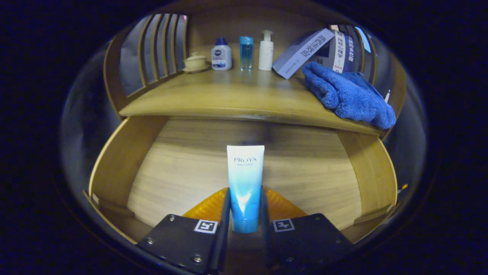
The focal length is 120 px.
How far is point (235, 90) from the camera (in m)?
0.194
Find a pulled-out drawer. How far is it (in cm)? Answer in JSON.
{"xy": [183, 168], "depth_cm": 20.2}
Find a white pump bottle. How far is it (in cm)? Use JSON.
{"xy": [265, 50], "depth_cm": 28.7}
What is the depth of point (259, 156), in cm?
11.9
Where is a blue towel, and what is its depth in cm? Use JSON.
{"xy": [347, 95], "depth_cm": 12.5}
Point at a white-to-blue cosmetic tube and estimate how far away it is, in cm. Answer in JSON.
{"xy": [244, 179], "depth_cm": 11.8}
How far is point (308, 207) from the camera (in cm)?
15.6
